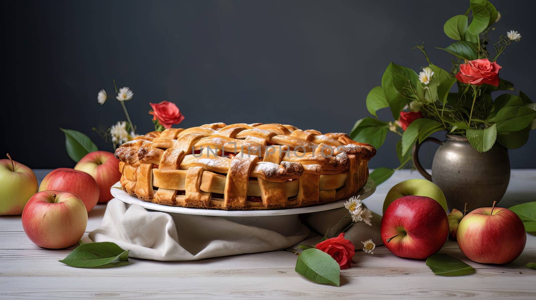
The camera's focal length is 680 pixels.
A grasp on the red apple at (414, 226) requires a jaw opening of about 7 centimeters.
A ruler laid along the metal pitcher at (467, 172) would read about 13 centimeters.
Based on the photo, the length of the white pie plate at (236, 213) is estimated at 29 centimeters.
The maximum extent of the golden baked crust at (244, 166) is roughly 28 centimeters.
As for the golden baked crust at (244, 166) and the metal pitcher at (467, 172), the farther away is the metal pitcher.
